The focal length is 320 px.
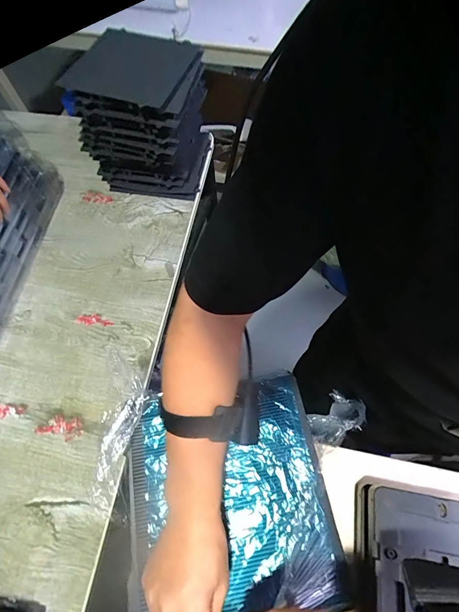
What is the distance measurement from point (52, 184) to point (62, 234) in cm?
13.1

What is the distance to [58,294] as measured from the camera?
0.588 m

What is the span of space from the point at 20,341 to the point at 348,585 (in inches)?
22.68

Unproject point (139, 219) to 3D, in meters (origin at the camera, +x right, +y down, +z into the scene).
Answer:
(-0.185, -0.179, 0.665)

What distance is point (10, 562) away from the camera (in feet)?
1.413

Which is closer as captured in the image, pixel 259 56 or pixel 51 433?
pixel 51 433

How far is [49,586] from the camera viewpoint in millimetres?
418

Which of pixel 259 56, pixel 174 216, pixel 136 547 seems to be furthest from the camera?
pixel 259 56

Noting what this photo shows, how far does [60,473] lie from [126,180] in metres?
0.563

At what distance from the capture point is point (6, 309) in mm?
573

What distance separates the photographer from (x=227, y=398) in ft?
1.070

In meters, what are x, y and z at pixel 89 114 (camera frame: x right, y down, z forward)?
(-0.249, -0.340, 0.576)

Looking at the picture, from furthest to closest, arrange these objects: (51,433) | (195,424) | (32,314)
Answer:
(32,314)
(51,433)
(195,424)

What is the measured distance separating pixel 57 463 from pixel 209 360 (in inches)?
13.21

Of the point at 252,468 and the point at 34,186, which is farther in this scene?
the point at 34,186

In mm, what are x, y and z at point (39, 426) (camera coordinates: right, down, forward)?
(-293, 186, 498)

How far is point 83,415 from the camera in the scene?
505 mm

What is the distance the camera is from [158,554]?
30.1 centimetres

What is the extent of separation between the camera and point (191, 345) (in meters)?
0.304

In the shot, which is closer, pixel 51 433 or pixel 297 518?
pixel 297 518

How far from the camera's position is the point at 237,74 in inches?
63.60

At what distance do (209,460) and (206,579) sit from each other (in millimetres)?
94

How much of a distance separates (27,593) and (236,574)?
0.291m
